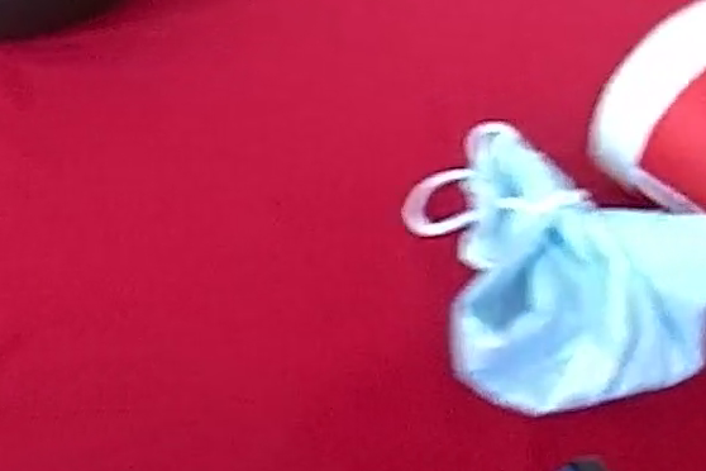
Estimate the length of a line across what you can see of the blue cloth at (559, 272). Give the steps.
Physical size ~ 4.8 cm
Opposite edges: (502, 405), (591, 199)
Size in pixels = sqrt((591 - 502)**2 + (405 - 199)**2) = 224 px
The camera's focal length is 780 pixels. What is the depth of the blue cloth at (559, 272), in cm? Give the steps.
Distance from the camera = focal length * physical size / size in pixels = 780 * 4.8 / 224 = 16.7 cm
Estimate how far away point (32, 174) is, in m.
0.223
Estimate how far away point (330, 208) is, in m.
0.211
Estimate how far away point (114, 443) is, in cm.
15.8
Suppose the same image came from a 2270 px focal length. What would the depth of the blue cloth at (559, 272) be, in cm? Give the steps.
Distance from the camera = focal length * physical size / size in pixels = 2270 * 4.8 / 224 = 48.6 cm
